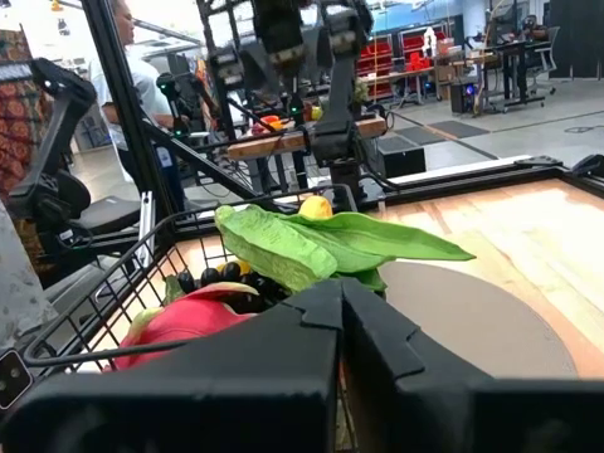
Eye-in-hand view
**Question:** How far is pixel [536, 247] from where the picture was taken?
**Answer:** Maybe 50 cm.

**Question:** What's the 3D distance pixel [305, 344] to pixel [496, 368]?
**Answer:** Estimated: 30 cm.

**Question:** How far is pixel [532, 33] from me, looking through this camera?
**Answer:** Close to 479 cm.

**Question:** Is pixel [332, 150] more distant from the camera than 40 cm?
**Answer:** yep

